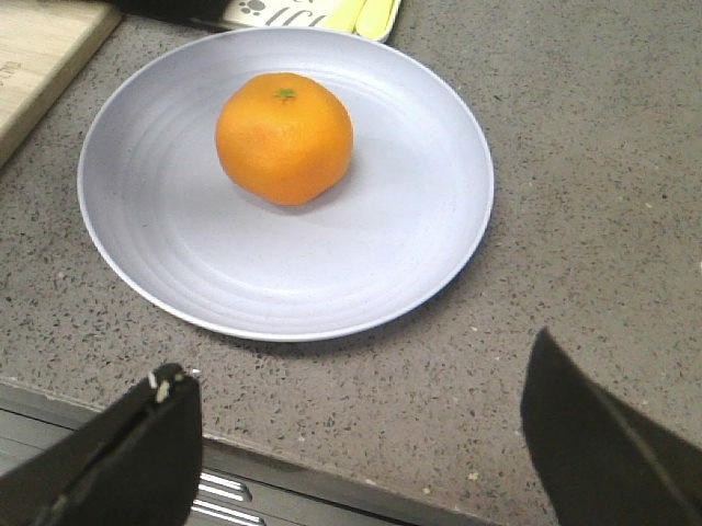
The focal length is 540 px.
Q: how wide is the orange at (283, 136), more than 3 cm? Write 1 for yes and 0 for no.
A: 1
